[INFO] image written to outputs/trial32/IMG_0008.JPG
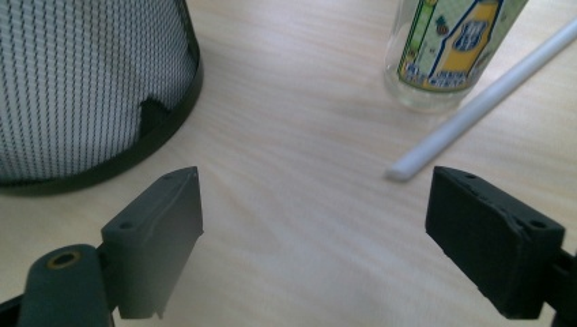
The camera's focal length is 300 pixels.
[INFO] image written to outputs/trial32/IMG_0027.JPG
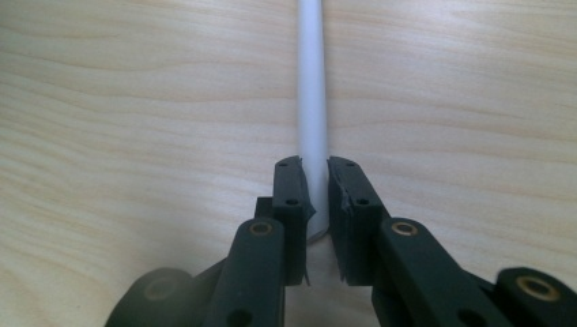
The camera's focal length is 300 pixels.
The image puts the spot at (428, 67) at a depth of 13.9 centimetres.
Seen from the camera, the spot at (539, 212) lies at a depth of 11.1 centimetres.
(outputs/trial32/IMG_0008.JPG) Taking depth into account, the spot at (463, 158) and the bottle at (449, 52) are 6.6 centimetres apart.
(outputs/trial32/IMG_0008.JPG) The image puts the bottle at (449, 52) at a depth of 17.3 centimetres.
